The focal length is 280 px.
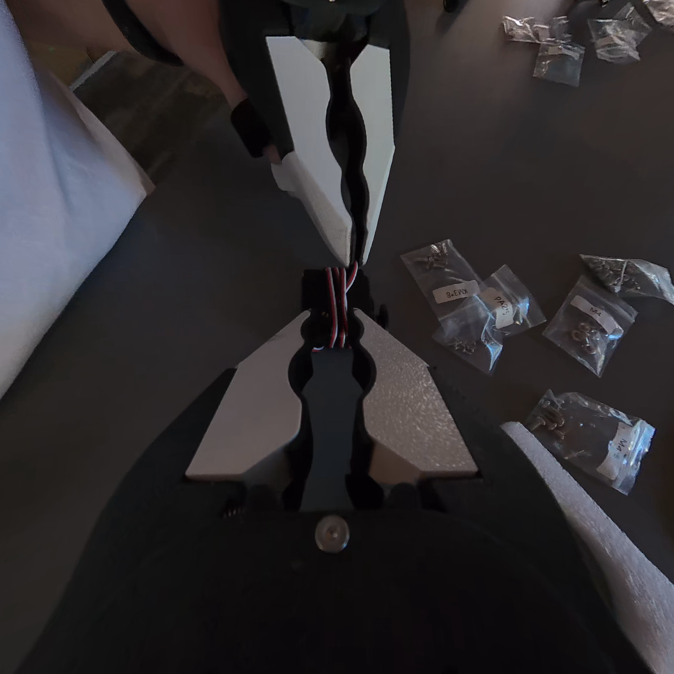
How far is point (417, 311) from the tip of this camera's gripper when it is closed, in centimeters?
6.2

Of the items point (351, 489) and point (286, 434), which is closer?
point (286, 434)

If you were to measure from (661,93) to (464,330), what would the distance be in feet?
1.072

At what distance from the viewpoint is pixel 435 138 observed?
0.772 feet

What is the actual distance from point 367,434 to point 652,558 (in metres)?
0.188

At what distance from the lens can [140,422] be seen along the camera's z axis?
0.155 m

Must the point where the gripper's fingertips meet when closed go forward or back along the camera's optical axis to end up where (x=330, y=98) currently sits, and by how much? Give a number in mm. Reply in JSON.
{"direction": "back", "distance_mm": 22}

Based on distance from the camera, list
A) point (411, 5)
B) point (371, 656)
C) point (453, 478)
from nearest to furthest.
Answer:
1. point (371, 656)
2. point (453, 478)
3. point (411, 5)

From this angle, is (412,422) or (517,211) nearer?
(412,422)

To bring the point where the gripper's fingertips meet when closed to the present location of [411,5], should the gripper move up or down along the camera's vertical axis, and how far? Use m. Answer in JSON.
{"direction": "up", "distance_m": 0.336}

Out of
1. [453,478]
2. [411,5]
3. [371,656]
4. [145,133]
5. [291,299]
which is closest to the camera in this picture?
[371,656]

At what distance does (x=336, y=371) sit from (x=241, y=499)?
0.357 feet

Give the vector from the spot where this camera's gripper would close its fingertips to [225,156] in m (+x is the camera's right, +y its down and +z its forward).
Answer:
(-0.086, -0.128, 0.067)

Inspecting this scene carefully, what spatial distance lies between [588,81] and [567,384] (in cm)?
30.2

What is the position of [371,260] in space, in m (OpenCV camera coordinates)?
(0.024, -0.052, 0.194)

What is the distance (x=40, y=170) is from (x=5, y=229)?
0.035m

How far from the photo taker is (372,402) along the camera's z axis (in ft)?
0.269

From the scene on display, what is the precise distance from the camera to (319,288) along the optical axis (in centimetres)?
16.2

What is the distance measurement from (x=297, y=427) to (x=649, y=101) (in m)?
0.424

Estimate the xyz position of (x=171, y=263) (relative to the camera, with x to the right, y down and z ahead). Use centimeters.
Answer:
(-11.0, -4.9, 18.8)

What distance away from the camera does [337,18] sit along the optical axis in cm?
12.6

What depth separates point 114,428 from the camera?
0.153 metres

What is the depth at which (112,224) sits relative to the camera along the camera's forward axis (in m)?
0.180

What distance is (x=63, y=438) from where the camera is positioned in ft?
0.494

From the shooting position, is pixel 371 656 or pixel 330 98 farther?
pixel 330 98

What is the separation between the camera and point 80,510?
0.140m

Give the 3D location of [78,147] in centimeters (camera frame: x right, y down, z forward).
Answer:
(-14.7, -10.8, 16.1)
